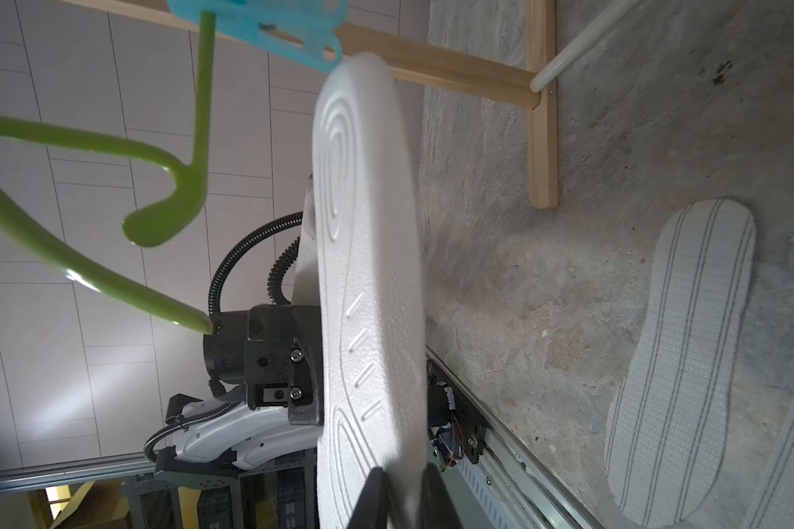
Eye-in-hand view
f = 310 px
Q: What is the maximum extent of the insole near (665, 439), in millimetres?
A: Approximately 220 mm.
Q: From the camera, how far is the insole near (665, 439), in millimetres?
A: It's roughly 226 mm from the lens.
